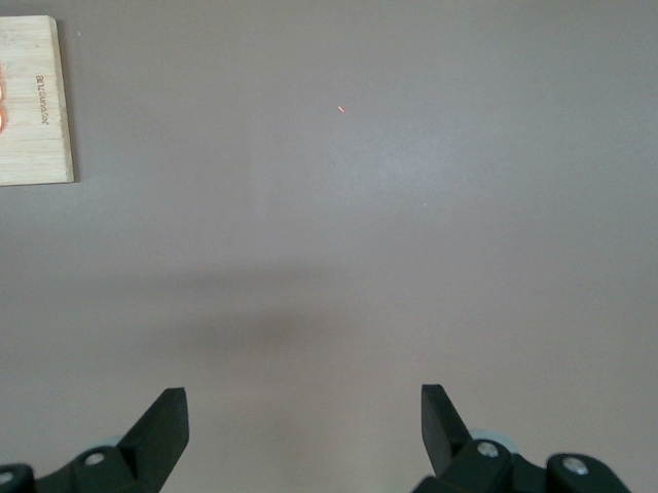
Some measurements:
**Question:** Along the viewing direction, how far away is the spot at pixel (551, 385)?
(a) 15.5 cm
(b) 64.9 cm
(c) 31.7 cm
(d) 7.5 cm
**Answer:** b

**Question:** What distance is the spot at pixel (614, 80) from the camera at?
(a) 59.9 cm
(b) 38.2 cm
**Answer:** a

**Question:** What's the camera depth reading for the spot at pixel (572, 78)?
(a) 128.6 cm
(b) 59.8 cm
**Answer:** b

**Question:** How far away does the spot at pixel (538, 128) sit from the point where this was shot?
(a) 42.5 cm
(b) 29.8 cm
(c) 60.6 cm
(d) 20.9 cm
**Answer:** c

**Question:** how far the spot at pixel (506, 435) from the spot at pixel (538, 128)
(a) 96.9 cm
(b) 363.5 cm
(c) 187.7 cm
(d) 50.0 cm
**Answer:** d

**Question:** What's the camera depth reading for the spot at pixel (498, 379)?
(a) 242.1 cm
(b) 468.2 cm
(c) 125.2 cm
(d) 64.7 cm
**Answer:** d

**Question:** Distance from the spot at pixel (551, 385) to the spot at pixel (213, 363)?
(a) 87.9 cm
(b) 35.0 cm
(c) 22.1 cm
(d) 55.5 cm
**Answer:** d

